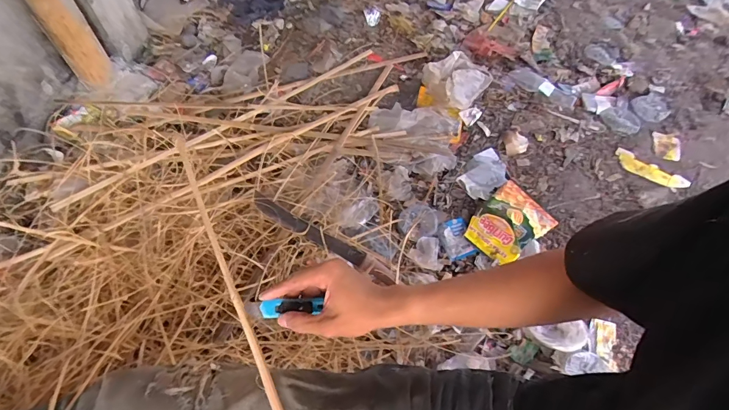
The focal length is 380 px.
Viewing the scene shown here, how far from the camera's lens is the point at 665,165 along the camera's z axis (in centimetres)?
91.8

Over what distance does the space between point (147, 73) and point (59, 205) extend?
1.648 ft

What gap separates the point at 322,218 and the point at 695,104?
3.497 feet

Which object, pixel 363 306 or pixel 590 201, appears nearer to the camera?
pixel 363 306

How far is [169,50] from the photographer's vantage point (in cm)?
119.7

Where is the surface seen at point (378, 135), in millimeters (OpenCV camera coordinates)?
(37, -180, 994)

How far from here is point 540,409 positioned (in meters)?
0.410

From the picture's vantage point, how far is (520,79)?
1.093 m

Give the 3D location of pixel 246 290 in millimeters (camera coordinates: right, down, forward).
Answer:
(-235, 169, 766)

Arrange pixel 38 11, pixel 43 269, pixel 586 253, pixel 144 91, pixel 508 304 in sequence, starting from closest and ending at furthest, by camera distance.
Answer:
pixel 586 253, pixel 508 304, pixel 43 269, pixel 38 11, pixel 144 91

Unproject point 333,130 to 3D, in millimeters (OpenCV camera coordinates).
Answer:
(-82, -200, 1030)

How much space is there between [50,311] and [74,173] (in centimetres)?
34.0

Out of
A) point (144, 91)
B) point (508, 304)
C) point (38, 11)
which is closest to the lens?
point (508, 304)

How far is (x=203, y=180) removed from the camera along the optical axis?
3.015 feet

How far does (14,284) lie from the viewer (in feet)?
2.623

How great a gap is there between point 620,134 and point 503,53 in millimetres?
397

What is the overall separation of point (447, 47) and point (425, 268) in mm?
712

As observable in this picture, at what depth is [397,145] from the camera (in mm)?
991

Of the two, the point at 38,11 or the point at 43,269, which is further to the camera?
the point at 38,11

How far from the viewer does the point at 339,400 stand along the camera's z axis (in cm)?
43.2

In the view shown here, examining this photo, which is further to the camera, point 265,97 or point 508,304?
point 265,97

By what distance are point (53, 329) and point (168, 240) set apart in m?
0.247

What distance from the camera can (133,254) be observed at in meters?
0.813
